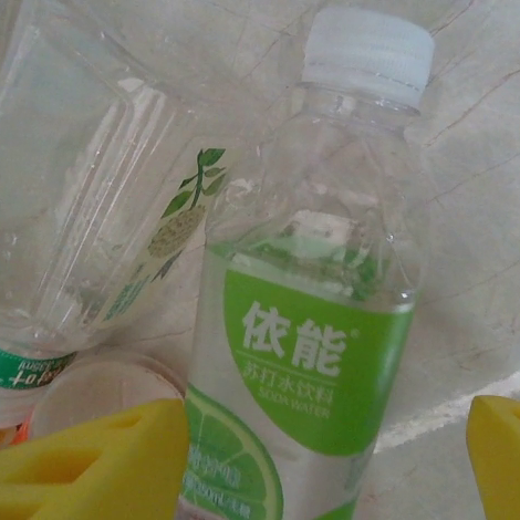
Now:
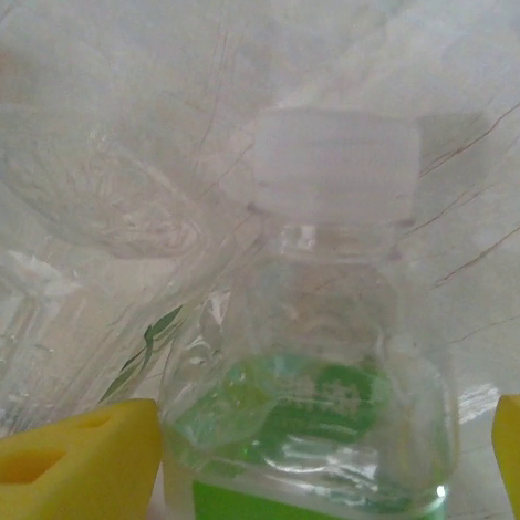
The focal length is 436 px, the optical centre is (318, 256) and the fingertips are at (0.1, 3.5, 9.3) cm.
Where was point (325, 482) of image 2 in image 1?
[321, 273]
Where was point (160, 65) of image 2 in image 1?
out of view
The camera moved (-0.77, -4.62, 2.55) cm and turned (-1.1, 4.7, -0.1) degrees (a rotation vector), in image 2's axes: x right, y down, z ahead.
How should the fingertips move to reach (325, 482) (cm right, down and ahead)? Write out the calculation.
In image 1: (321, 273)
Lens distortion: small
Corrected for the turn = (321, 273) rotated by (1.1, -4.7, 0.1) degrees = (285, 265)
Shift in y = 265 - 482 = -217 px
Pixels from centre = 265 - 256 = 9 px
Depth = (focal length × move down - pixels from centre × move ahead) / shift = (436 × (-4.62) - 9 × 2.55) / (-217) = (-2014.32 - 22.95) / (-217) = -2037.27 / (-217) = 9.4 cm
Right of the camera = (x - centre x) × depth / focal length = (325 - 318) × 9.4 / 436 = 0.2 cm
Down from the camera = (y - centre y) × depth / focal length = (482 - 256) × 9.4 / 436 = 4.9 cm
From the fingertips = (right, down, depth) - fingertips = (0.2, 4.9, 9.4) - (0.1, 3.5, 9.3) = (0.1, 1.4, 0.1) cm
Between the fingers? maybe
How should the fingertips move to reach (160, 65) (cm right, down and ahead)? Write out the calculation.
In image 1: out of view, so can't triangulate
Depth ≈ 11.9 cm
Right of the camera = (x - centre x) × depth / focal length = (160 - 318) × 11.9 / 436 = -4.3 cm
Down from the camera = (y - centre y) × depth / focal length = (65 - 256) × 11.9 / 436 = -5.2 cm
From the fingertips = (right, down, depth) - fingertips = (-4.3, -5.2, 11.9) - (0.1, 3.5, 9.3) = (-4.4, -8.7, 2.6) cm
Between the fingers? no
